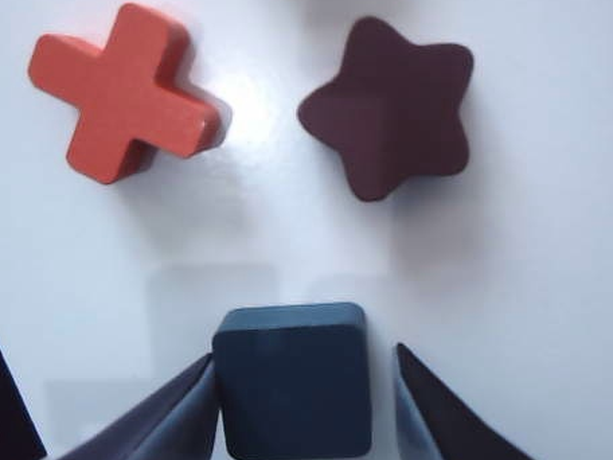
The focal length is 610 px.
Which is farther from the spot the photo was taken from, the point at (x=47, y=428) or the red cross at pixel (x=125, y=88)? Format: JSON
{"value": "point at (x=47, y=428)"}

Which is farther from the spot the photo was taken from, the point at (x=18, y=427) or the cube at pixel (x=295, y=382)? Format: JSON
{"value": "point at (x=18, y=427)"}

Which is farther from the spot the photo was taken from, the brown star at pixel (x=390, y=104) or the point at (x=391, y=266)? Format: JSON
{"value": "point at (x=391, y=266)"}

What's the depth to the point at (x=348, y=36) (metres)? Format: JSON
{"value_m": 0.117}

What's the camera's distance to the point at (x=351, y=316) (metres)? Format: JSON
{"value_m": 0.132}

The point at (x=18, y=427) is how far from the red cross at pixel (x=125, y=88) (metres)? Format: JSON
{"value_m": 0.142}

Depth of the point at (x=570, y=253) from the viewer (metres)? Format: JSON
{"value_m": 0.135}

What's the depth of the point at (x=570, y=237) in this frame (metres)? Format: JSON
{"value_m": 0.134}

